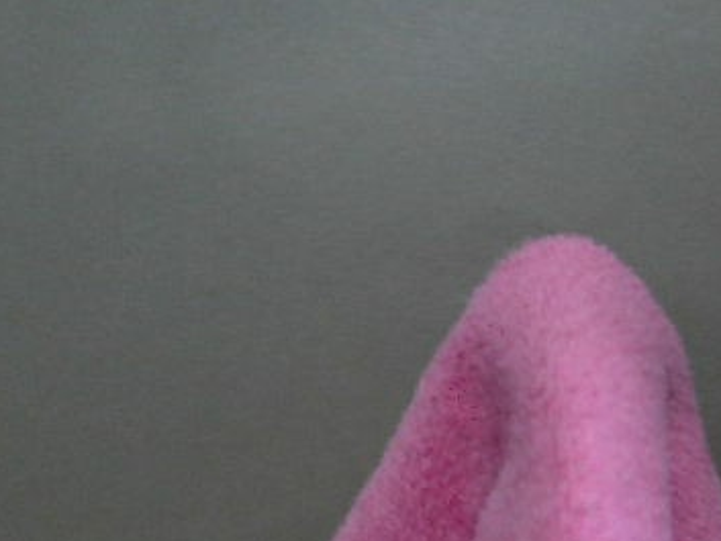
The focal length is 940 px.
### Compute the norm of the vector from the point at (562, 182) to the point at (213, 390). [cm] A rough figure will do. Format: JSON
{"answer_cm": 8}

### Give the depth of the point at (213, 390) relative to the camera. [cm] A rough figure will do. Format: JSON
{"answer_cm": 20}

### Could you work out the distance between the point at (675, 203) and the point at (56, 311) (cm)? A rough figure will do. Format: JSON
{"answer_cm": 13}

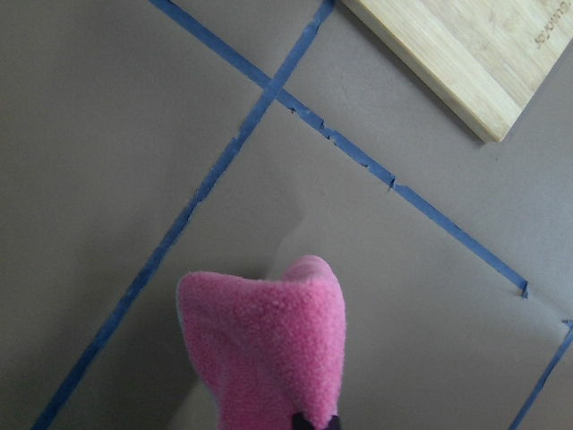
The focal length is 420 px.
### Compute the norm of the vector from the point at (204, 231) to the point at (79, 361). [cm] A rough figure will do. Format: JSON
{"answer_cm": 13}

### Give the depth of the point at (175, 265) relative to the camera. [cm] A rough figure will do. Format: JSON
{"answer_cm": 31}

### Could you work out the distance between the point at (79, 66) and the point at (313, 58) (cm)? A rough figure will do. Format: JSON
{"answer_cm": 16}

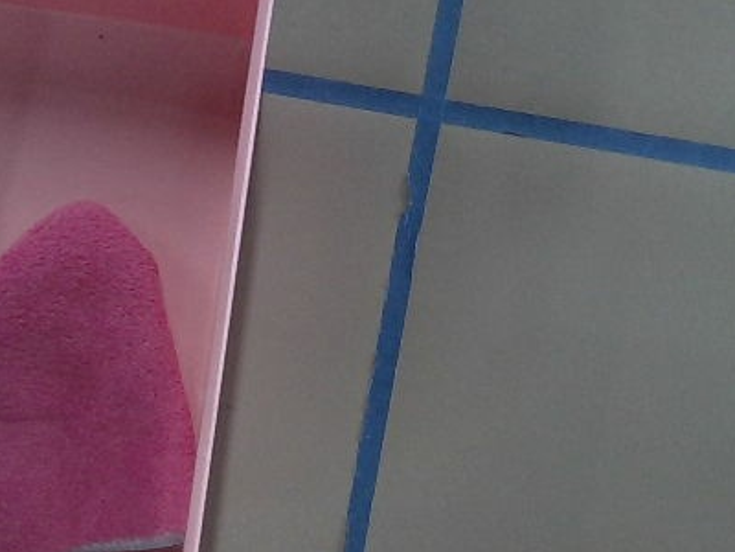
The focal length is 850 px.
### Compute the norm of the vector from the point at (83, 287) to the point at (623, 429). [cm] A rough figure will do. Format: JSON
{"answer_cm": 23}

### Give the depth of the point at (476, 26) relative to the camera. [cm] A rough figure will do. Format: JSON
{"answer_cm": 36}

### Could you work out the distance between the point at (379, 155) and the point at (294, 354) (cm)? A rough figure will do. Format: JSON
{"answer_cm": 9}

